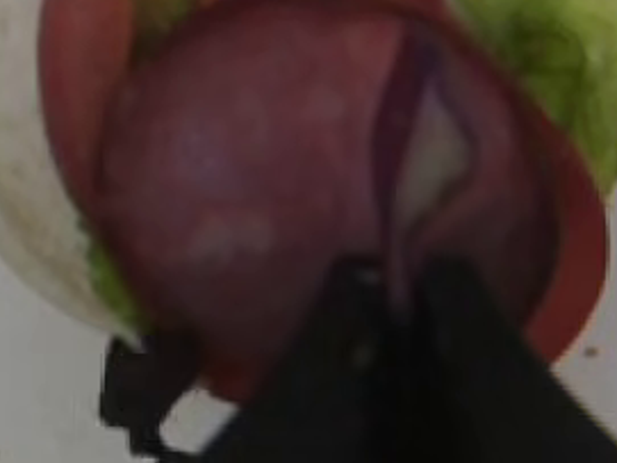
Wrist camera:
measured depth of the thin purple cabbage strip at (397,124): 135 millimetres.
larger camera distance the surface at (221,404) or the meat patty at (240,181): The surface at (221,404).
the surface at (242,78) camera distance: 139 millimetres.
true distance the thin purple cabbage strip at (397,124) to the meat patty at (240,181): 22 millimetres.
closest between the surface at (23,272) and the surface at (237,327): The surface at (237,327).
camera-to-surface at (563,156) distance: 148 millimetres.
lens-to-surface at (181,21) distance: 145 millimetres.
distance camera to the surface at (588,71): 151 millimetres.
